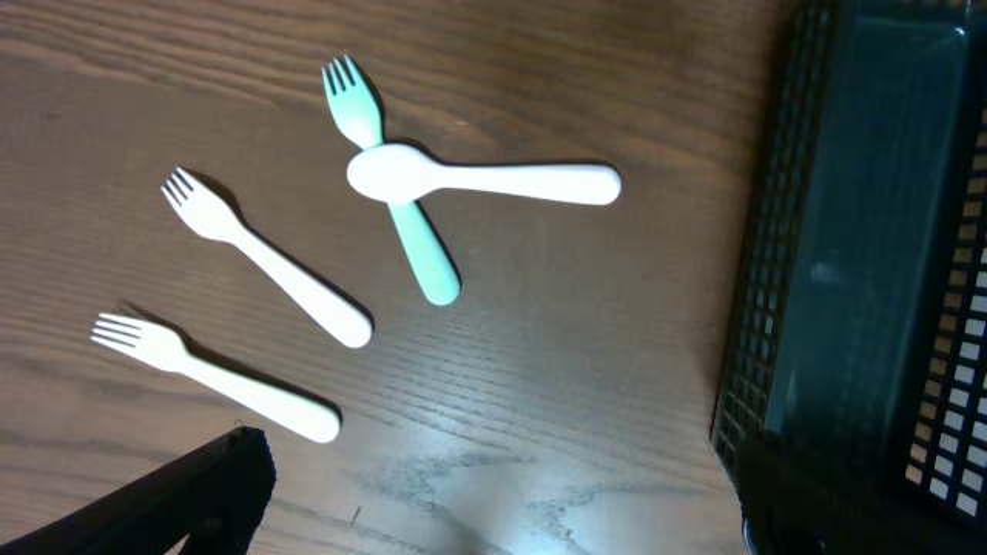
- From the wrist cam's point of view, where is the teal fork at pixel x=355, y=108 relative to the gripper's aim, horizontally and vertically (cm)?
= 8.3 to the left, then 3.3 up
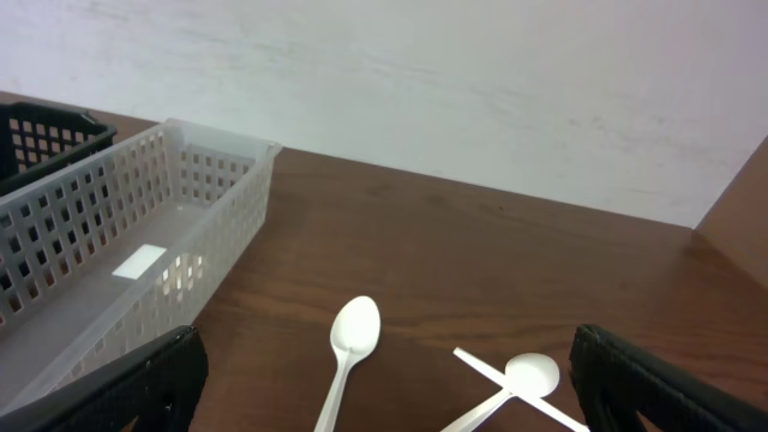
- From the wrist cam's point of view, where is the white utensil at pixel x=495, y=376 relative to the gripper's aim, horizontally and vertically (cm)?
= 9.1 to the right, then 17.6 down
